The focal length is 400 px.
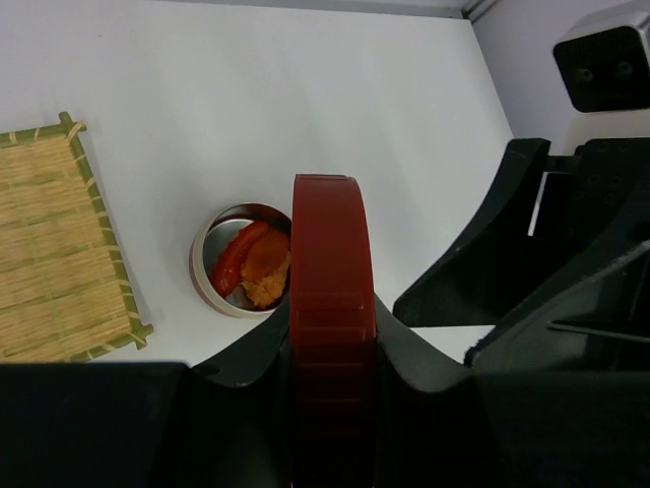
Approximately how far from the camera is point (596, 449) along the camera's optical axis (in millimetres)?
29

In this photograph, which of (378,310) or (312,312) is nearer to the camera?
(312,312)

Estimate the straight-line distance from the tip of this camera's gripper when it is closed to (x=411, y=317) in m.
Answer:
0.057

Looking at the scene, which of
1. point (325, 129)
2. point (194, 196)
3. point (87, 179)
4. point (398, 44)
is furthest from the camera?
point (398, 44)

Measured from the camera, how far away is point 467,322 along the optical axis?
203 mm

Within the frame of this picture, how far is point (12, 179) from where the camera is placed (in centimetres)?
34.1

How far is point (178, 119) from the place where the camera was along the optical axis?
16.87 inches

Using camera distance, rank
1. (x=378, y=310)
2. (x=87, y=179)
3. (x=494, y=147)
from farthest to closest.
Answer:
(x=494, y=147)
(x=87, y=179)
(x=378, y=310)

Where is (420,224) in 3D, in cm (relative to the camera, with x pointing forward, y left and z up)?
(56.8, -13.0, 2.9)

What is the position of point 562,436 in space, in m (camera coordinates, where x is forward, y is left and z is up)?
(0.030, -0.018, -0.015)

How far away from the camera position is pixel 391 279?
0.523 m

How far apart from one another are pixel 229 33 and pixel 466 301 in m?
0.445

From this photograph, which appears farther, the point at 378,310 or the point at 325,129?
the point at 325,129

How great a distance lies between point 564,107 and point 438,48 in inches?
9.46

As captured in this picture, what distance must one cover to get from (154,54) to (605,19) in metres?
0.420

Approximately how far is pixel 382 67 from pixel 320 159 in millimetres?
202

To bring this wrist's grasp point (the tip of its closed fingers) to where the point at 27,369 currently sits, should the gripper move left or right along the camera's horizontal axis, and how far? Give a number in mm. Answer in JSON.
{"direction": "left", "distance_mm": 28}

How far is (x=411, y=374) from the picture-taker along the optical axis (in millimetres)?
70

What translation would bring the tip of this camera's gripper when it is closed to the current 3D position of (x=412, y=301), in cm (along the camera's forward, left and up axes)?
(3.8, -3.8, -0.8)

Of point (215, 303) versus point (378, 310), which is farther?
point (215, 303)

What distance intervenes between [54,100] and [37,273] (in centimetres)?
16.7

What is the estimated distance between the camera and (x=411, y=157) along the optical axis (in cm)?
58.6

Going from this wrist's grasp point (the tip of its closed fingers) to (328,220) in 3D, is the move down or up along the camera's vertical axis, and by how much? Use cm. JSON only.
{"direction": "up", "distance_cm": 2.6}

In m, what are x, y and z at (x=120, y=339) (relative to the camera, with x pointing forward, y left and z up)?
(0.344, 0.183, -0.082)

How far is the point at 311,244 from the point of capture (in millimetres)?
99

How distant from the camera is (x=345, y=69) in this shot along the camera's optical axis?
56.0 centimetres

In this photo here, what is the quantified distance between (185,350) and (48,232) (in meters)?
0.162
